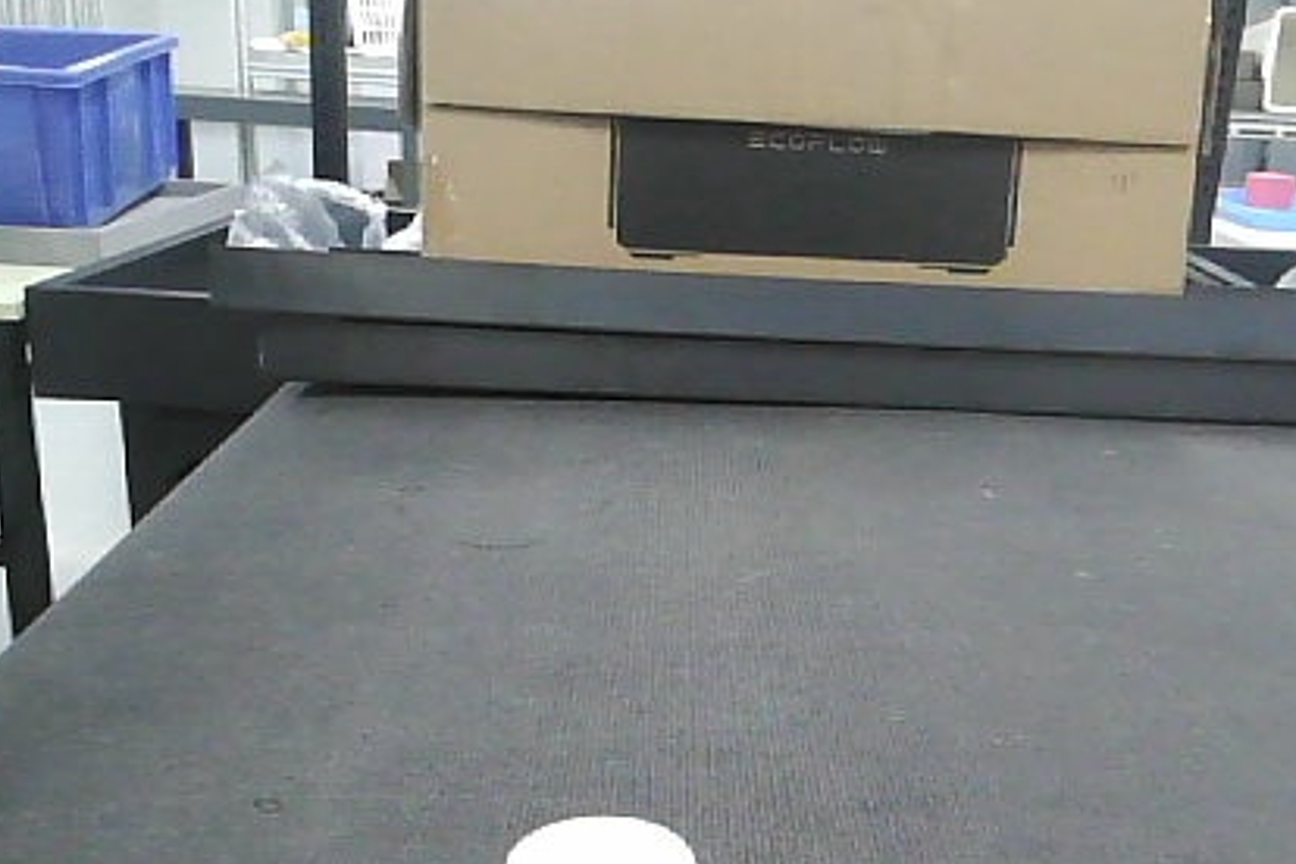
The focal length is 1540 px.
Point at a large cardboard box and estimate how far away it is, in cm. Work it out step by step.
Location: (680, 76)
Edge pixels: (420, 64), (1196, 103)
Size in the image = √((1196 - 420)² + (103 - 64)²) = 777 px
Physical size ≈ 44.5 cm
Distance from the camera = focal length · physical size / size in the image = 1540 · 44.5 / 777 = 88.2 cm
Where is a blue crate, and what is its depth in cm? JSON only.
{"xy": [48, 123], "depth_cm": 127.9}
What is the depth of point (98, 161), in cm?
135.5
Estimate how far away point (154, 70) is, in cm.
151.2
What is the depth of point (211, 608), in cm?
61.2
